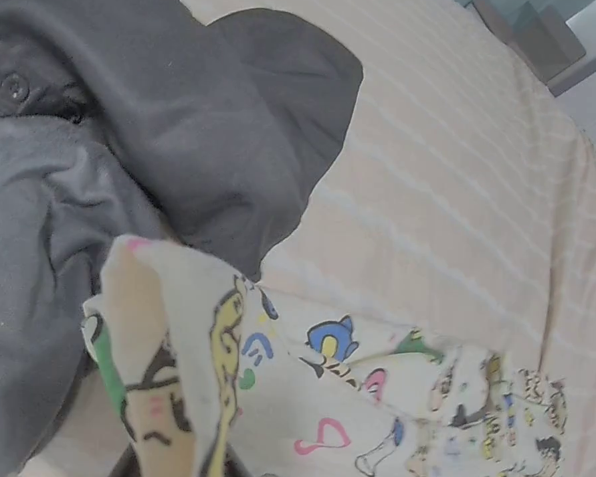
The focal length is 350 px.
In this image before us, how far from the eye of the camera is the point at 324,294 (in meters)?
0.26

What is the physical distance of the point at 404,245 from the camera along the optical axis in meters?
0.34

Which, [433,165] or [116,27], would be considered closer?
[116,27]

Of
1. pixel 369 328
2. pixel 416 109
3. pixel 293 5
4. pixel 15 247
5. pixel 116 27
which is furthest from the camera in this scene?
pixel 416 109

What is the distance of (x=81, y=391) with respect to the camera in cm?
14.4

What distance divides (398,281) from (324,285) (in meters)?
0.09

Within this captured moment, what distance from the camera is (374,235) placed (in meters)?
0.32

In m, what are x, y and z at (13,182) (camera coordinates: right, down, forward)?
(-0.103, -0.022, 0.098)

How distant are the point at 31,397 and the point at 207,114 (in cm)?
14.2

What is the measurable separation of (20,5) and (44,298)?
0.13m

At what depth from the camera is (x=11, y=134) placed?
0.10 meters

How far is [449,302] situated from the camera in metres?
0.35

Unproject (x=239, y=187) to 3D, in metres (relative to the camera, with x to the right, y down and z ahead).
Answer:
(-0.027, -0.024, 0.163)

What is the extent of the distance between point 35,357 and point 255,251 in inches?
4.58

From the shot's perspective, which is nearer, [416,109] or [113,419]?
[113,419]

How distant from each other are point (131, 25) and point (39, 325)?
0.14m

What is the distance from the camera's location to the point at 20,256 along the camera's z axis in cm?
9.7

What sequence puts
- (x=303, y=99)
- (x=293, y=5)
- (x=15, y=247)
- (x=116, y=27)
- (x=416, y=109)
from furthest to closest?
(x=416, y=109)
(x=293, y=5)
(x=303, y=99)
(x=116, y=27)
(x=15, y=247)

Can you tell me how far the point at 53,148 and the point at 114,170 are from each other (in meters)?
0.03

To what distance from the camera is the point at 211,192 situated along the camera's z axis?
0.15 m

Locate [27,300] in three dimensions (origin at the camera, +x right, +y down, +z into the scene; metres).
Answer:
(-0.095, 0.023, 0.097)

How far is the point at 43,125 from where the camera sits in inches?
4.46

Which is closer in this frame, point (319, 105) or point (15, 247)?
point (15, 247)
